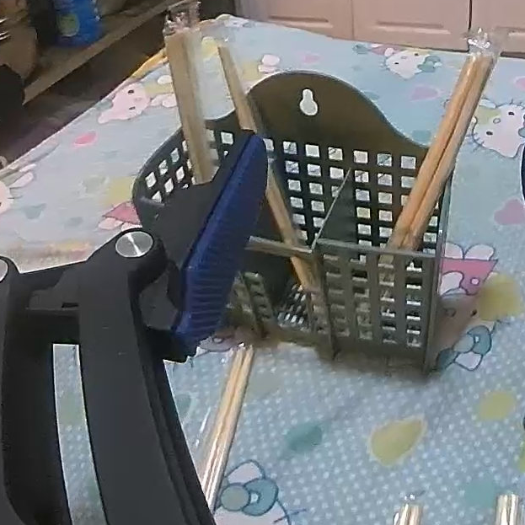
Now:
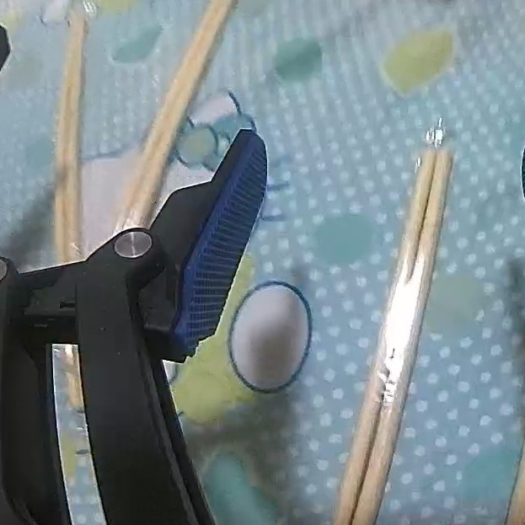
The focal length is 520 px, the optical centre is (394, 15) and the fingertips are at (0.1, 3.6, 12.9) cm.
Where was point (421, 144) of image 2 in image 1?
[400, 500]
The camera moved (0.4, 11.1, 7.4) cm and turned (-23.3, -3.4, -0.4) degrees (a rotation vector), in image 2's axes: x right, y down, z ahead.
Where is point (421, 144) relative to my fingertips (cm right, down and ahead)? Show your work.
Same point in image 1: (400, 500)
Lens distortion: too large to triangulate
Estimated depth: about 18.5 cm
Right of the camera = (x - centre x) * depth / focal length = (421 - 394) * 18.5 / 520 = 1.0 cm
Down from the camera = (y - centre y) * depth / focal length = (144 - 15) * 18.5 / 520 = 4.6 cm
Offset = (right, down, depth) - fingertips = (1.0, 4.6, 18.5) - (0.1, 3.6, 12.9) = (0.9, 1.0, 5.6) cm
Would the fingertips close on that exact spot? no
